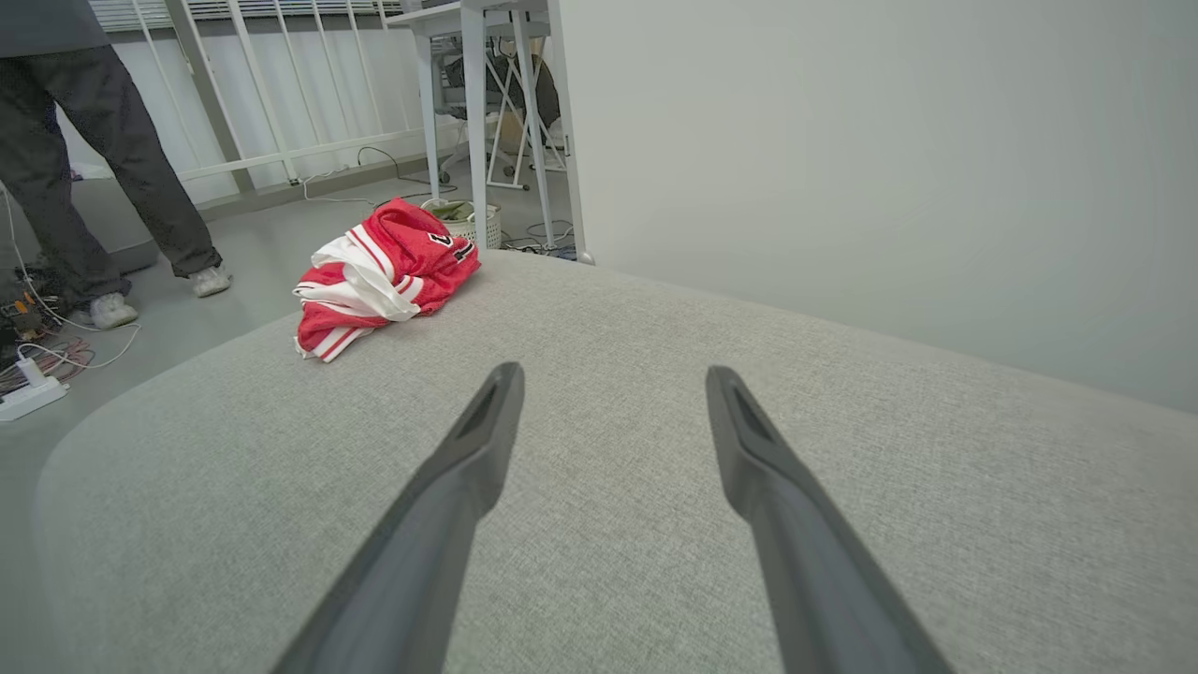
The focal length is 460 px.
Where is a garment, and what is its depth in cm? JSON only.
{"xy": [401, 237], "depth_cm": 44.0}
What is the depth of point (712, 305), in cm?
42.6
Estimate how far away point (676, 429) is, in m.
0.273
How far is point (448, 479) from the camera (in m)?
0.075
